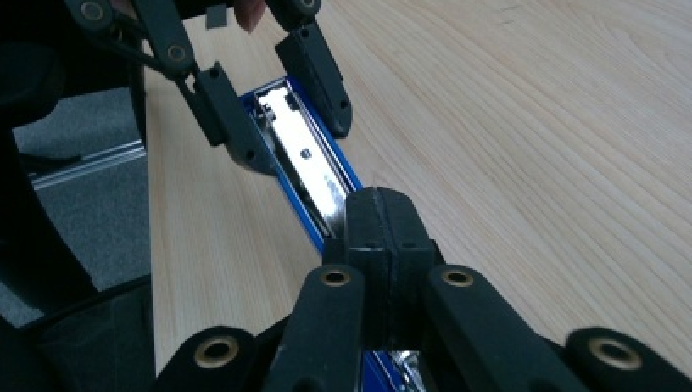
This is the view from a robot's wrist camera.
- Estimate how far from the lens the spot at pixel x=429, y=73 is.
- Roughly 27.1 cm from the viewpoint.
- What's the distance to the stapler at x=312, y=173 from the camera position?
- It's 11.3 cm away.
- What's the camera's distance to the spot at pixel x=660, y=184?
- Looks like 19.0 cm.
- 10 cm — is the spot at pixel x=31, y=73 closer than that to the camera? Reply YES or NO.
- NO
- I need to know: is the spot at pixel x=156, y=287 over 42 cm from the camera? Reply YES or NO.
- NO
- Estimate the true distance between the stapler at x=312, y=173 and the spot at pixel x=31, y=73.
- Looks like 25.0 cm.
